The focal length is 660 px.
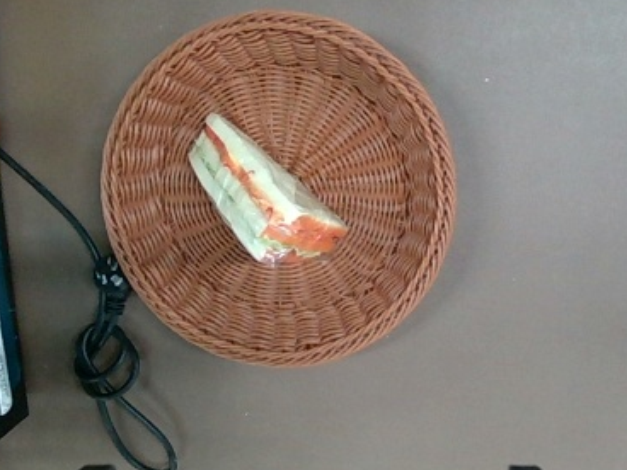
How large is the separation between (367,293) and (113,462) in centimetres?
31.3

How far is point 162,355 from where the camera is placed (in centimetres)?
64.2

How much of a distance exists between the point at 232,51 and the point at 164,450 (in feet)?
1.269

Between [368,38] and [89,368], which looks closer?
[368,38]

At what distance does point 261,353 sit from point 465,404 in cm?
20.6

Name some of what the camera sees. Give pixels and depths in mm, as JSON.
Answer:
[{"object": "sandwich", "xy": [264, 194], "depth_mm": 492}, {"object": "round brown wicker basket", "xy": [380, 276], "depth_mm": 586}]

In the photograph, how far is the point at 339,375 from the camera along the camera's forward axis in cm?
62.9

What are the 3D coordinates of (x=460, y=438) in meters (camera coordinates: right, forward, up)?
(0.144, 0.628, -0.199)

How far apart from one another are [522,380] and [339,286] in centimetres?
19.8

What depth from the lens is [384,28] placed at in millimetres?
571

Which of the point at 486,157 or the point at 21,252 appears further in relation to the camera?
the point at 21,252

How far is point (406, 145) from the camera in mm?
561

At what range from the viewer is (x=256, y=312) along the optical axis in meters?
0.604

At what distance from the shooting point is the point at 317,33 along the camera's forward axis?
52.0cm

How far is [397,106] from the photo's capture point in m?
0.541

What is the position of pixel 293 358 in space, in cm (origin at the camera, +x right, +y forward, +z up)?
(-1.6, 57.4, -10.8)

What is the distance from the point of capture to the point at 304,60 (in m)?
0.559

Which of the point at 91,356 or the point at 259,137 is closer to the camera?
the point at 259,137
